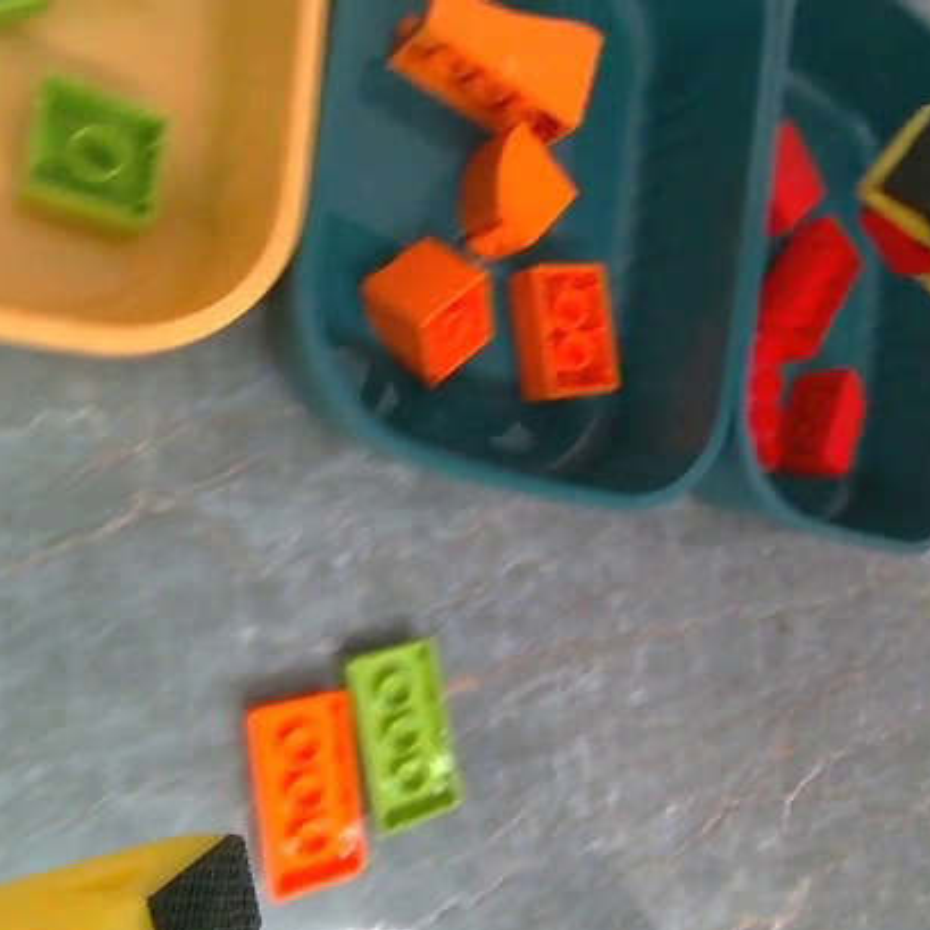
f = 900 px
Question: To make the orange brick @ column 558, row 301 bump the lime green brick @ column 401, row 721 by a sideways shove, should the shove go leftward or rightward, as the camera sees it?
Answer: Leftward.

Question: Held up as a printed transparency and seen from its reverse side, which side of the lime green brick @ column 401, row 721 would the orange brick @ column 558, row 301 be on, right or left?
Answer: Left.

